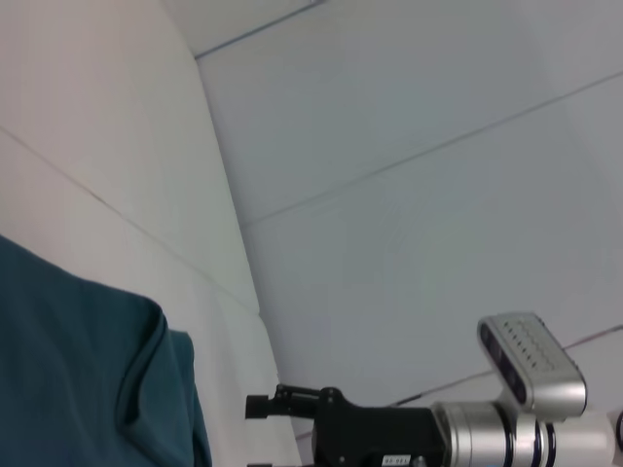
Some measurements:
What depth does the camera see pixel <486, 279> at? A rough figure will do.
Looks like 36 inches.
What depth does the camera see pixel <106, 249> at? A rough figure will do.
Looks like 21 inches.
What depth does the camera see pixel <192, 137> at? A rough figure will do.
Looks like 38 inches.
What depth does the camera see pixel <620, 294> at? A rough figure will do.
Looks like 34 inches.
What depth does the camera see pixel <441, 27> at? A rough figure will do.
Looks like 42 inches.
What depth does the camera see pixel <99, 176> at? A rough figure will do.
Looks like 23 inches.
